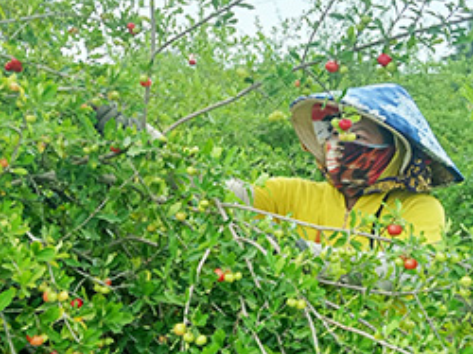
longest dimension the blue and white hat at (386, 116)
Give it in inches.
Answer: 15.7
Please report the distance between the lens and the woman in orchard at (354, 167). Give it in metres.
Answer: 1.934
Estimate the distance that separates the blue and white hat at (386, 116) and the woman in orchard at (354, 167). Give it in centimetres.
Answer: 15.6
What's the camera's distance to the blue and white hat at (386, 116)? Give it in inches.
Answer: 71.9
